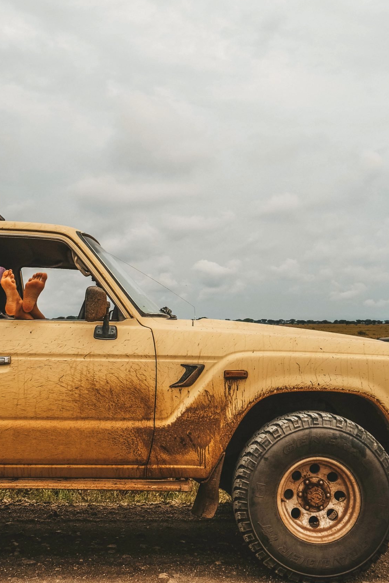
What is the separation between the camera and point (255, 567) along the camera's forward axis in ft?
13.0

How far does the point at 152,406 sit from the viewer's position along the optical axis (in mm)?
3632

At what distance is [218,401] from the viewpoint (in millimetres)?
3668

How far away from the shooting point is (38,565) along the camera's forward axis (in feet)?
12.9

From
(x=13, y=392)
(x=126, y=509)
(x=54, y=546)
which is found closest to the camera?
(x=13, y=392)

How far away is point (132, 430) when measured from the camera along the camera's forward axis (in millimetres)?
3620

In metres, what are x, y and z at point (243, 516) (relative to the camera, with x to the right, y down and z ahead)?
(0.29, 1.32, 3.60)

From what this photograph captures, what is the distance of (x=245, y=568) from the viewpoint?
394cm

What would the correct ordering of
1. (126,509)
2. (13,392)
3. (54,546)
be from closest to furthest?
(13,392) < (54,546) < (126,509)

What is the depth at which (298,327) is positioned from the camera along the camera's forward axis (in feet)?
15.5

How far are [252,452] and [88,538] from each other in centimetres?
169

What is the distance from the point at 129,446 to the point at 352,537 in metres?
1.43

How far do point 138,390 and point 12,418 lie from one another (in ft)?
2.50

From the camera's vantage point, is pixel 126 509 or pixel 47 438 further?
pixel 126 509

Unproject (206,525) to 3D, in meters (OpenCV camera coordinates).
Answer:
(0.10, 1.90, 4.98)

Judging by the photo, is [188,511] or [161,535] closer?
[161,535]

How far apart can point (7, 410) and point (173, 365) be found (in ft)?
3.34

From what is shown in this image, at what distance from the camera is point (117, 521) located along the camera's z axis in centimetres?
504

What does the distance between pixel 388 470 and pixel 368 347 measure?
741mm

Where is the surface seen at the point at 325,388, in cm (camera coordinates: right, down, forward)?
(81, 60, 373)

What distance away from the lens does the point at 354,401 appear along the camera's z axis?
4.04m

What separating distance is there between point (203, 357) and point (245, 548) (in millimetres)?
1601
